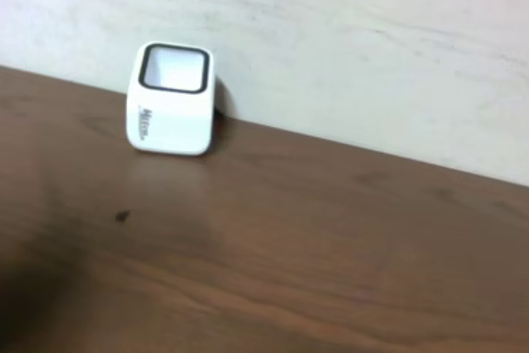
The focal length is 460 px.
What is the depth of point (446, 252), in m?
0.423
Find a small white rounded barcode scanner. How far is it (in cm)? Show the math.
Location: (172, 78)
Endpoints: (127, 94), (213, 102)
Apparent size = √((213 - 127)² + (102 - 94)²) = 86 px
True size ≈ 8.6 cm
Distance from the camera = focal length × true size / apparent size = 460 × 8.6 / 86 = 46.0 cm
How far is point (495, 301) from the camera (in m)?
0.373
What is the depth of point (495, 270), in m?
0.409
